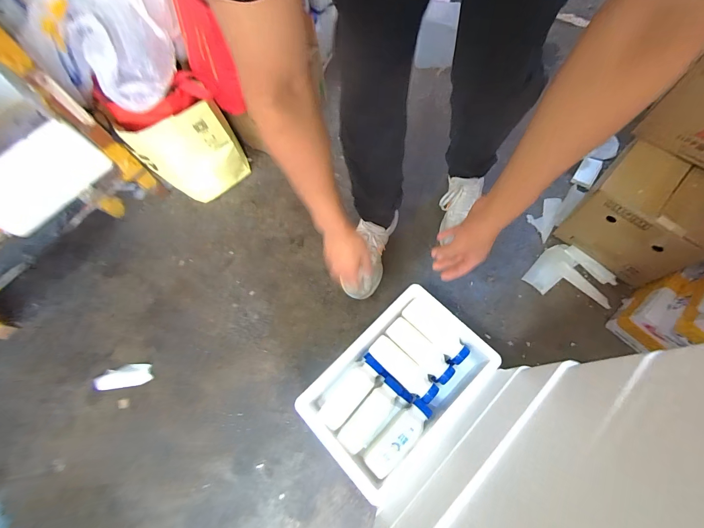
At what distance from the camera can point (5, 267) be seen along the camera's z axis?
75.2 centimetres

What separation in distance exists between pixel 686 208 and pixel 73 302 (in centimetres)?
140.7

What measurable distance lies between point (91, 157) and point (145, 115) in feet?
1.597

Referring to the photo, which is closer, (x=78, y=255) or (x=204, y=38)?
(x=204, y=38)

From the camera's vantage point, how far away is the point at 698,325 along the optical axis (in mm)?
532

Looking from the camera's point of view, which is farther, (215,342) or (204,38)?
(215,342)

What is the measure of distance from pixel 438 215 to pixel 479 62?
1.410 feet

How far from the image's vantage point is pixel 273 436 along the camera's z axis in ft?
2.312

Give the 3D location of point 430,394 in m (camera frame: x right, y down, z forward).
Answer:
(0.150, 0.250, 0.616)

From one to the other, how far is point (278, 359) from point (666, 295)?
0.817 m

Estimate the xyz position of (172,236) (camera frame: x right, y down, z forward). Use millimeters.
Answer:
(-514, -79, 920)

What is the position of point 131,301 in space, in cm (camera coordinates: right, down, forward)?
(-56.7, 9.6, 82.7)

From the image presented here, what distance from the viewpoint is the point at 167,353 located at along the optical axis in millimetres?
777

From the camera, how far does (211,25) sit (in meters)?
0.581

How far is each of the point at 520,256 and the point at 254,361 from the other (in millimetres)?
704

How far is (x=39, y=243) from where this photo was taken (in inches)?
29.03

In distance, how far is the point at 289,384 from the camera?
73.7 cm

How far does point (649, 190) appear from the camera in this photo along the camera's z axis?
640 millimetres

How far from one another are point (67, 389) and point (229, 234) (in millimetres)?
525

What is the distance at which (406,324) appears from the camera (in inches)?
26.40

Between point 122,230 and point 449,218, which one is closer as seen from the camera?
point 449,218

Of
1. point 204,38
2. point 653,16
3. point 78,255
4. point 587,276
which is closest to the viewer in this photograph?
point 653,16

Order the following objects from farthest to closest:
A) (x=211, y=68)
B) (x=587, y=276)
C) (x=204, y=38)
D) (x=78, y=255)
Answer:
(x=78, y=255) → (x=587, y=276) → (x=211, y=68) → (x=204, y=38)
